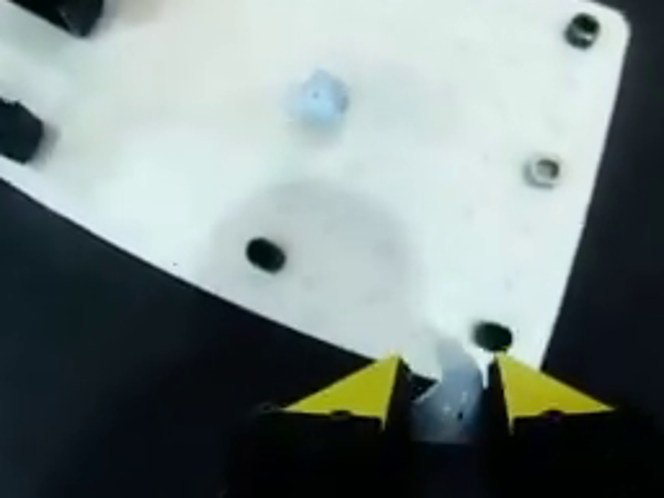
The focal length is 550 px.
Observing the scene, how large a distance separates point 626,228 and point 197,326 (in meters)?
0.16

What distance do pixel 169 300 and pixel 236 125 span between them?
0.07 meters

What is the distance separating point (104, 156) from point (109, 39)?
52 mm

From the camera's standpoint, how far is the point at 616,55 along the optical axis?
0.603 ft

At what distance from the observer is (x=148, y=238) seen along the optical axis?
0.662 feet

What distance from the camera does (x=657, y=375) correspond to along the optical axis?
174 millimetres

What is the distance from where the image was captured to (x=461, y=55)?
0.19 meters

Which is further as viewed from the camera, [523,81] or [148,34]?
[148,34]

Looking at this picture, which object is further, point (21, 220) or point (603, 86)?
point (21, 220)

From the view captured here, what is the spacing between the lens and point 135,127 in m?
0.21

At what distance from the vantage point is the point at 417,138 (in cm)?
18.9

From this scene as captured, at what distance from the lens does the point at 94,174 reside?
0.21 metres

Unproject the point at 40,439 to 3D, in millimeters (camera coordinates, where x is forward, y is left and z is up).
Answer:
(205, 131, -86)

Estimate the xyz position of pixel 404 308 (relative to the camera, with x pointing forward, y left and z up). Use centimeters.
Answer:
(18.4, -2.4, -2.0)

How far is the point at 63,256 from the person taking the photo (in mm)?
210

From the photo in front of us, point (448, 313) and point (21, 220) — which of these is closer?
point (448, 313)

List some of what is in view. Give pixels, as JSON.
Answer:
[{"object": "tiny pale earbud", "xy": [448, 380]}]

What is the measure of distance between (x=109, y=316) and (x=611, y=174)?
0.659ft
